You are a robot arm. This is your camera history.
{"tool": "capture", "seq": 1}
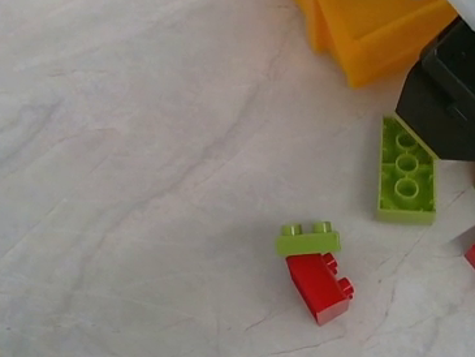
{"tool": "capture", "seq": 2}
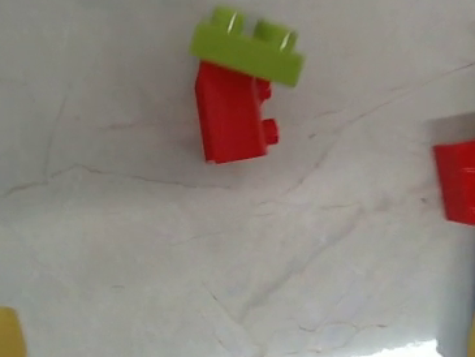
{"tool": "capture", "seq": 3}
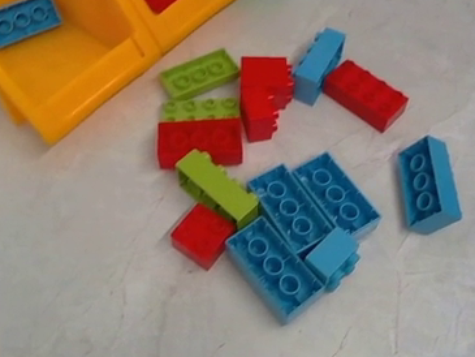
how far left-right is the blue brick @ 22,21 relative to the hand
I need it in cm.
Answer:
Left: 19.9 cm.
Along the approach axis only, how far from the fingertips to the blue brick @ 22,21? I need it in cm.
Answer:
39.8 cm.
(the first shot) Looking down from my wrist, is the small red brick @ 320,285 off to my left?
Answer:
No.
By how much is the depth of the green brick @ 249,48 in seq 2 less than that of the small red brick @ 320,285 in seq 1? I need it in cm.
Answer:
11.7 cm.
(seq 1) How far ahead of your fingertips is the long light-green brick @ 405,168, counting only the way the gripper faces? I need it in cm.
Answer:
20.3 cm.
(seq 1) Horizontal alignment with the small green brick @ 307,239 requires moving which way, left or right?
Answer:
Right.
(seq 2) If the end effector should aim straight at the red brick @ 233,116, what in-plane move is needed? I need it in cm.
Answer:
Left: 0.3 cm; up: 1.1 cm.
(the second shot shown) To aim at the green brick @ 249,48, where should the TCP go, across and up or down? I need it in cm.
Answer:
Right: 0.2 cm; up: 3.4 cm.
